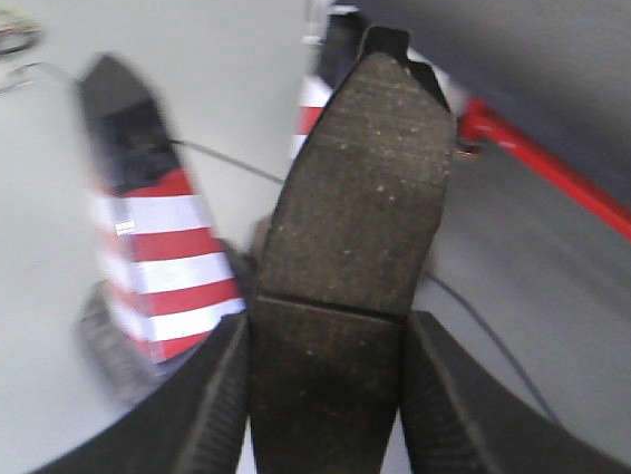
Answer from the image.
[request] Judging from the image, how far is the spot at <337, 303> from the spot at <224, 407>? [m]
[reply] roughly 0.04 meters
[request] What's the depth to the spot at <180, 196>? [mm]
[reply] The spot at <180, 196> sits about 844 millimeters away.
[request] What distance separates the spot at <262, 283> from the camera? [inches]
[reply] The spot at <262, 283> sits about 5 inches away.
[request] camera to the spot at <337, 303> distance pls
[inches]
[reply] About 5 inches.
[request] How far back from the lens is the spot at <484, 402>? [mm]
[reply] Depth: 90 millimeters.
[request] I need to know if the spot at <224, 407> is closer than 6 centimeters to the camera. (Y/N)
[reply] N
